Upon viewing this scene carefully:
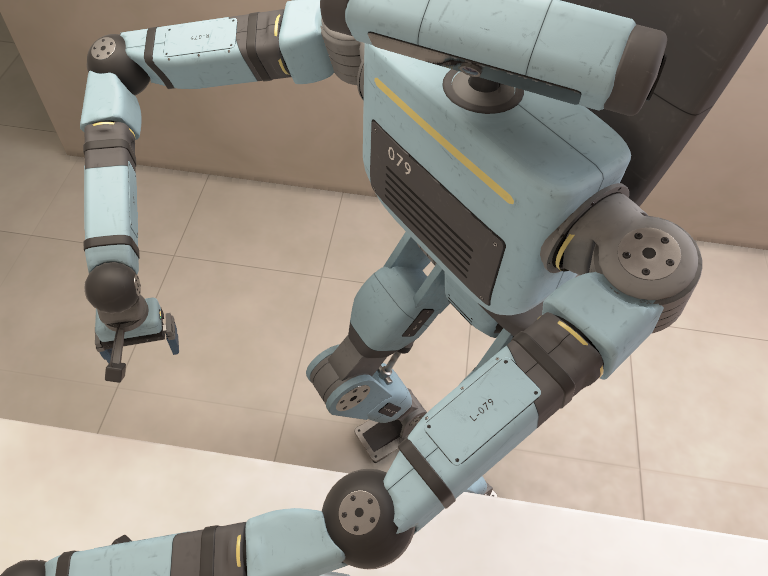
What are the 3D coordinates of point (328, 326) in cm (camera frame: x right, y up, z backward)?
(-19.1, -13.3, -227.2)

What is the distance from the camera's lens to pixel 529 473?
6.541 ft

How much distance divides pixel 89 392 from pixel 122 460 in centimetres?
108.5

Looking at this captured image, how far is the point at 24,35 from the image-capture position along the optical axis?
2.253 metres

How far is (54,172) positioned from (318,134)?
1.111m

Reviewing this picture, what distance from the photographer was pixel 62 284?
233.1 cm

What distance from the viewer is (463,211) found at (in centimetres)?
87.2

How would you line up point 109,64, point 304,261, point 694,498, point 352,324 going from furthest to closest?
point 304,261
point 694,498
point 352,324
point 109,64

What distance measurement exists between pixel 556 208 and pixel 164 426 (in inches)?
64.61

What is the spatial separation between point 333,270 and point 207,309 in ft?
1.530

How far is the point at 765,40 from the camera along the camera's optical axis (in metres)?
1.884

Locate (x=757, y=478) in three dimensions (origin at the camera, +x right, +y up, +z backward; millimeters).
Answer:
(1139, -581, -2012)

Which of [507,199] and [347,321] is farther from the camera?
[347,321]

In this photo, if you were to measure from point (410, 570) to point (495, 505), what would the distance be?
0.178 meters

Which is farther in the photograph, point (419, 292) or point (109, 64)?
point (419, 292)

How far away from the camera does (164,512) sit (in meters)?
1.077

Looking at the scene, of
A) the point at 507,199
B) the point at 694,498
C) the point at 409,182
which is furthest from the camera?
the point at 694,498

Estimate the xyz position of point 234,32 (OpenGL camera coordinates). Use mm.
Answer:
(-235, 402, -1038)

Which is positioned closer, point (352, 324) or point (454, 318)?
point (352, 324)

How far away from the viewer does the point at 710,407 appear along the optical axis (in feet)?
7.045

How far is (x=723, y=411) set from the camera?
2141 millimetres

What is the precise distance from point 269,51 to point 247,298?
4.589 feet

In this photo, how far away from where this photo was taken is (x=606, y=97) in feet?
2.191
